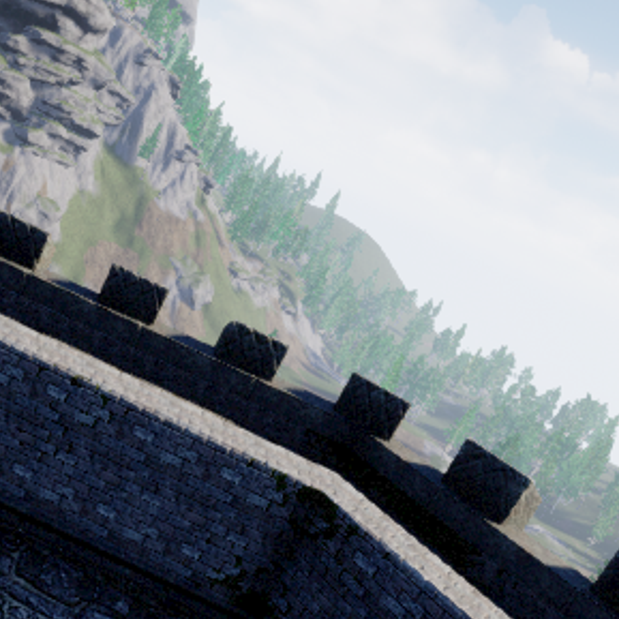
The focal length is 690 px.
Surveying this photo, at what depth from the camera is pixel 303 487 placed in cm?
1086

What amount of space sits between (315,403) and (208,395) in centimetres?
234

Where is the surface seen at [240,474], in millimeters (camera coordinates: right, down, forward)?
(-1121, 2613, 10720)

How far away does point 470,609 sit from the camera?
9676 millimetres

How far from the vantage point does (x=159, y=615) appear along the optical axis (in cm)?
1165

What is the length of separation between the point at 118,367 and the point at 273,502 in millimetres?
5231

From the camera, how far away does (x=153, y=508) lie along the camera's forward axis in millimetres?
10707

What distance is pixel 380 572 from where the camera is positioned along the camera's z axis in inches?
401

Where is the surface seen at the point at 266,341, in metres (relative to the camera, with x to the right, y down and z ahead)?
(-1.00, 0.73, 14.83)

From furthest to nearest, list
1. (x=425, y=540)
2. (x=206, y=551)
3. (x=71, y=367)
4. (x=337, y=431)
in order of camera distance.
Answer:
(x=337, y=431), (x=425, y=540), (x=206, y=551), (x=71, y=367)

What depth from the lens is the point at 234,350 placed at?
14798 mm

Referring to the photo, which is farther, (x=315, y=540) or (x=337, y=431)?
(x=337, y=431)

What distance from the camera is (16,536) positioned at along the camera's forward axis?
36.4ft

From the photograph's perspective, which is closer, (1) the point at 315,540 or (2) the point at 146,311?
(1) the point at 315,540

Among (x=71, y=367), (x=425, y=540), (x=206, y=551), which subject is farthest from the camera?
(x=425, y=540)

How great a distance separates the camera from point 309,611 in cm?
1067

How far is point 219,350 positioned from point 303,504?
4.80 metres

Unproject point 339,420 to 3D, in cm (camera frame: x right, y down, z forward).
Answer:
(53, 244, 1522)

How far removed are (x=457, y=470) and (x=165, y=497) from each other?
20.4 ft

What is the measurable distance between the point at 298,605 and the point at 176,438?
3209 mm

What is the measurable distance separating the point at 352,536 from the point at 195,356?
18.3 ft

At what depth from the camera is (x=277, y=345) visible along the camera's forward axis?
48.8 feet

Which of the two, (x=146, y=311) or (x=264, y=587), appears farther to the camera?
(x=146, y=311)
